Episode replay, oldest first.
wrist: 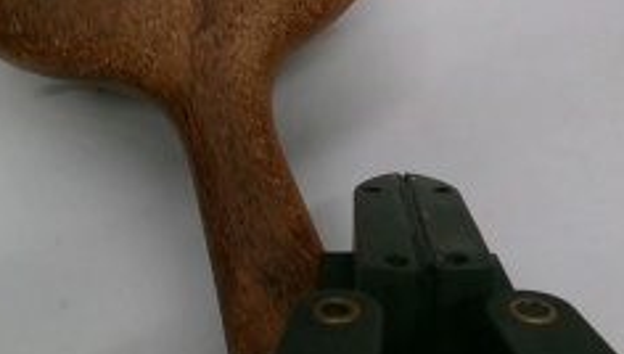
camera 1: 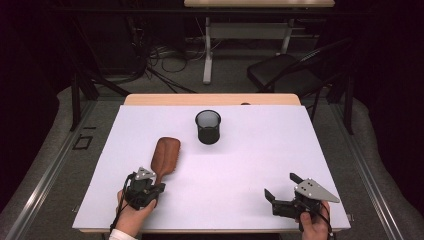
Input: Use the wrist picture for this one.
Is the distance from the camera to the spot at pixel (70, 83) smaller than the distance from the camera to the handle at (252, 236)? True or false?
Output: False.
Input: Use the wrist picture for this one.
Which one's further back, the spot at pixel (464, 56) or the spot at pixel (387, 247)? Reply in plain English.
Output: That's the spot at pixel (464, 56).
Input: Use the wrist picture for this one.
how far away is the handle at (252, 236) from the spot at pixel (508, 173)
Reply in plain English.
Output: Somewhere around 0.071 meters.
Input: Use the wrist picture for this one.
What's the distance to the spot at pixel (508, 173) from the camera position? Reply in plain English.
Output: Around 0.136 meters.
